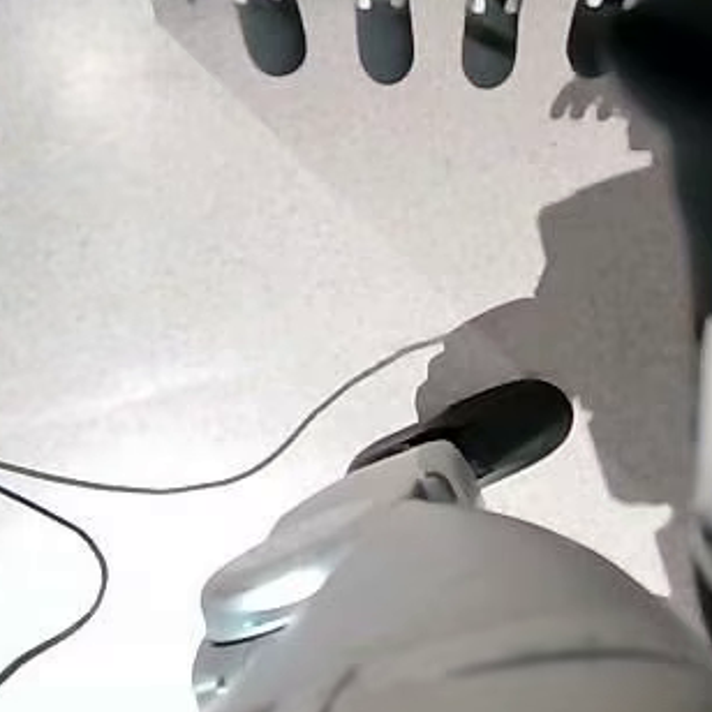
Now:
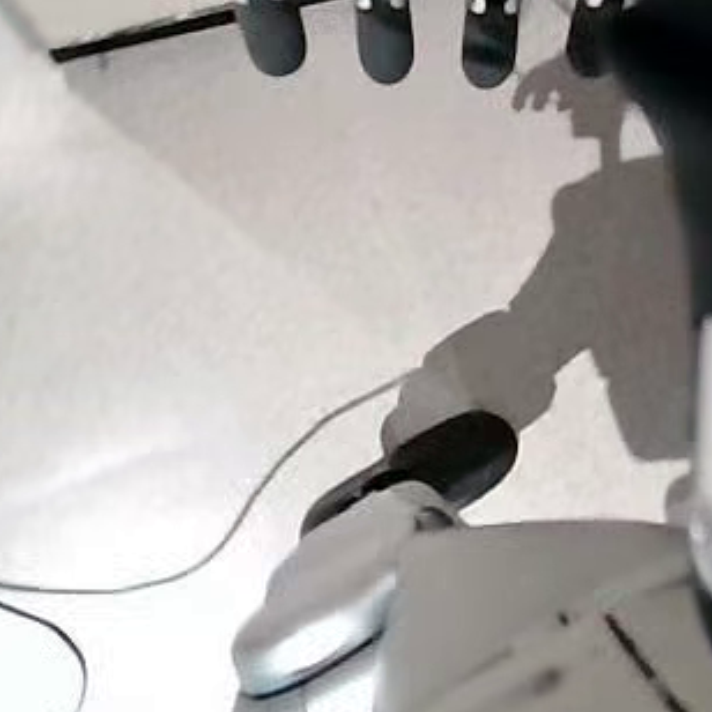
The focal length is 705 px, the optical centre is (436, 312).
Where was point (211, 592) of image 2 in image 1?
[251, 524]
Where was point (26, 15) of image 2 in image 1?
out of view
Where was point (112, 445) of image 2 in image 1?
[169, 370]
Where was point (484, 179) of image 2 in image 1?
[560, 145]
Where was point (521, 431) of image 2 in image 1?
[577, 405]
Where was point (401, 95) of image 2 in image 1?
hidden
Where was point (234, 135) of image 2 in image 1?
[315, 79]
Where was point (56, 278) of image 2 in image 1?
[131, 204]
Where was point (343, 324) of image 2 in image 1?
[404, 277]
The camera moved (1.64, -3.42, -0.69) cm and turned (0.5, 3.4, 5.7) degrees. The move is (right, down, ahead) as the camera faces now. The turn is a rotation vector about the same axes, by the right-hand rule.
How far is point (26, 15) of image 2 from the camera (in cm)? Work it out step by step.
Same point in image 1: out of view, so can't triangulate
Estimated depth ≈ 64.6 cm
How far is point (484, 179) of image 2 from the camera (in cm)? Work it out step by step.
Same point in image 1: (560, 145)
Lens distortion: small
Corrected for the turn = (560, 145) rotated by (-0.5, -3.4, -5.7) degrees = (500, 143)
Shift in y = 143 - 179 = -36 px
Pixels from centre = 143 - 312 = -169 px
Depth = (focal length · move down - pixels from centre · move ahead) / shift = (705 · (-3.42) - (-169) · (-0.69)) / (-36) = (-2411.1 - 116.61) / (-36) = -2527.71 / (-36) = 70.2 cm
